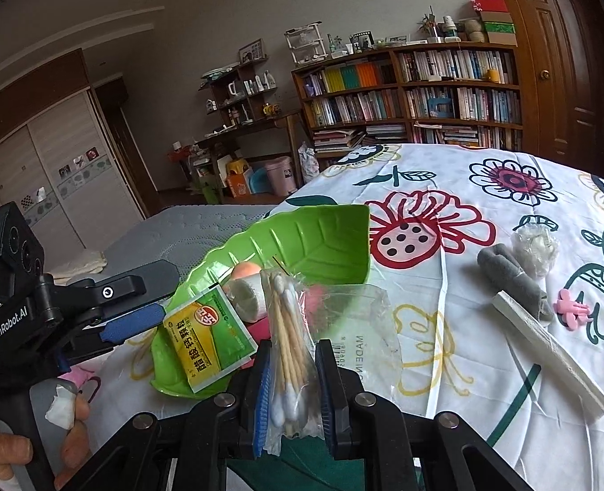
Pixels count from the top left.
Which object has the greater depth, the spot at pixel 271,49 or the spot at pixel 297,306? Format: JSON
=> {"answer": "spot at pixel 271,49"}
Which object has the greater depth, the spot at pixel 144,263 or the spot at pixel 508,427? Format: JSON
=> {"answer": "spot at pixel 144,263"}
Which object has the greater depth, the spot at pixel 317,142 or the spot at pixel 255,170? Format: JSON
=> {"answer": "spot at pixel 255,170"}
